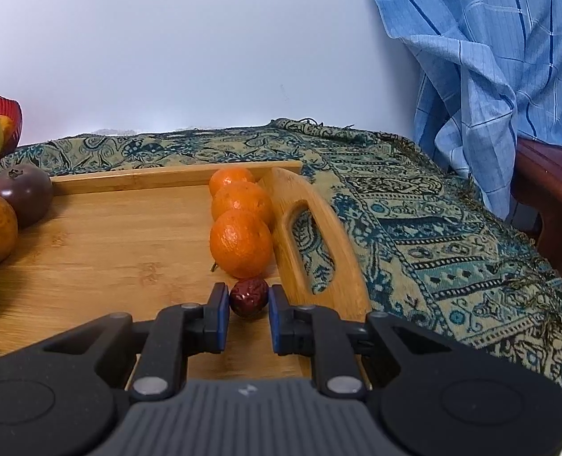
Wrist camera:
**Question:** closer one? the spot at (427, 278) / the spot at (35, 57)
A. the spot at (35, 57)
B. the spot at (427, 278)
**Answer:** B

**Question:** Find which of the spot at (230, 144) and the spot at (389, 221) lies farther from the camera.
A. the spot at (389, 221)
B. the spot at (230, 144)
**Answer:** B

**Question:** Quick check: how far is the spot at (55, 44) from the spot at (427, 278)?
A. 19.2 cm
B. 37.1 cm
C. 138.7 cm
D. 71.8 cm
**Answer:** D

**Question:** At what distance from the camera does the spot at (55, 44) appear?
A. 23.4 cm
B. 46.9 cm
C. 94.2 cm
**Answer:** B

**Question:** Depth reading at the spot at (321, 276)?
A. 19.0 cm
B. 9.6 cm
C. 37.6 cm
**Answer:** A

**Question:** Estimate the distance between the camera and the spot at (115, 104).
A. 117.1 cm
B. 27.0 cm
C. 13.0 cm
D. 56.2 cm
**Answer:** D

